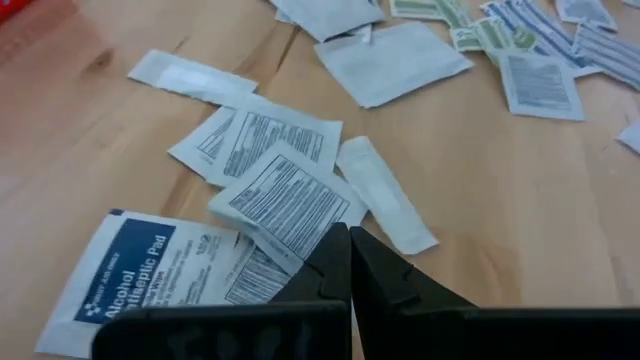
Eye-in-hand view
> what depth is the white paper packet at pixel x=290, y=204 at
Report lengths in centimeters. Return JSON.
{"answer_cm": 13.2}
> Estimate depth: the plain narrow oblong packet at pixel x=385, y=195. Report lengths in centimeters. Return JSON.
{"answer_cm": 14.2}
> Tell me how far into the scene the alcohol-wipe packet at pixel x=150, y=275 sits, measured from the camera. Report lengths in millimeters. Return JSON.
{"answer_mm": 110}
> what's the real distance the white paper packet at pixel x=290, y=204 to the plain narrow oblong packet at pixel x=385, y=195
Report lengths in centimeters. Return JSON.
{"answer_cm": 4.2}
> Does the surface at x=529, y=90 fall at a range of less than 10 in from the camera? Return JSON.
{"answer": true}
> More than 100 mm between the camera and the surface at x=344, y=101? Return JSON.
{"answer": true}
